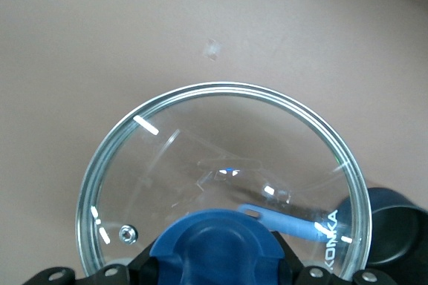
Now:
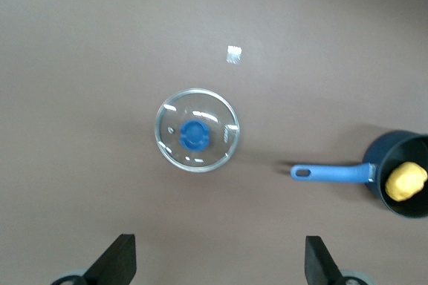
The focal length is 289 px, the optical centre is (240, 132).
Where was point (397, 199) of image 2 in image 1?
hidden
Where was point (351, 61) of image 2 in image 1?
[351, 92]
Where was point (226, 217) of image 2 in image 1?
hidden
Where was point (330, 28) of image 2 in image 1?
[336, 46]
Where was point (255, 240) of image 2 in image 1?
hidden
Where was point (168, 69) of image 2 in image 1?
[130, 47]
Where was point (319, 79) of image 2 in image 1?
[308, 105]
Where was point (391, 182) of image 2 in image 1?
hidden
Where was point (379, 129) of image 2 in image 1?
[364, 181]
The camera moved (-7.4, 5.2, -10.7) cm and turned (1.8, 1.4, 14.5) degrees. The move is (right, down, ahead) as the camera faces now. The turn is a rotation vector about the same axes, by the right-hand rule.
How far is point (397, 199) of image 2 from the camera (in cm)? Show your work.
Match in image 1: hidden, so can't triangulate
Depth: about 59.0 cm
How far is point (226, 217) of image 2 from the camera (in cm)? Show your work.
Match in image 1: hidden, so can't triangulate
Depth: about 63.3 cm
